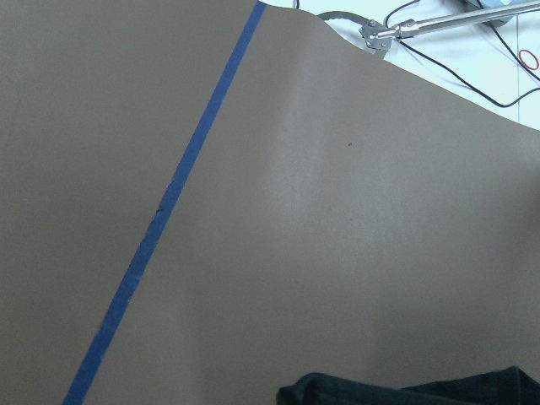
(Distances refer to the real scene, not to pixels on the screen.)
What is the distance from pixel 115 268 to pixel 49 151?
0.311 ft

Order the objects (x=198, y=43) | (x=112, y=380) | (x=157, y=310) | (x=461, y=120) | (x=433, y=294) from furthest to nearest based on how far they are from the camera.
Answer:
(x=461, y=120) > (x=198, y=43) > (x=433, y=294) > (x=157, y=310) > (x=112, y=380)

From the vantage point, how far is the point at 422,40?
1.970 feet

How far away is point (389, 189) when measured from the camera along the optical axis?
33.8 cm

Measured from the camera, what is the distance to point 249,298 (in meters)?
0.268

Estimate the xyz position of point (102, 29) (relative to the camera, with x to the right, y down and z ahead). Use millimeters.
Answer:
(-136, -142, 317)

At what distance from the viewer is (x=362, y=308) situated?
0.948 ft

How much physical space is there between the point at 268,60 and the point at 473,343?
0.956 feet

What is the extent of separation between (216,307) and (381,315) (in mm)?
123

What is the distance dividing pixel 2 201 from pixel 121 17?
0.588 ft

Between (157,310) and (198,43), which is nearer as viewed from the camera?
(157,310)

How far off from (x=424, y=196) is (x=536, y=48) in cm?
54.0

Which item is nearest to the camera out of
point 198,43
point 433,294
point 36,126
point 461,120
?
point 36,126

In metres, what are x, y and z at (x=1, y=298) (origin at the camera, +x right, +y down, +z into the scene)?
(-0.157, 0.055, 0.228)

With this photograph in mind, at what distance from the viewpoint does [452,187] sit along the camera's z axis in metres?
0.360

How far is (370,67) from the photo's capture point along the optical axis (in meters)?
0.389

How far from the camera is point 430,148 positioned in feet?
1.217

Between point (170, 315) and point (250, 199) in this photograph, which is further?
point (250, 199)

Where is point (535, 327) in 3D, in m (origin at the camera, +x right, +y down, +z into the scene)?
(0.222, 0.103, 0.327)

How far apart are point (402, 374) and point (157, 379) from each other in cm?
16.8

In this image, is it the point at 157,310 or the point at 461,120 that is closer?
the point at 157,310

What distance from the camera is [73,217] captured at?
0.256 metres

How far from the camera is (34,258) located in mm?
241
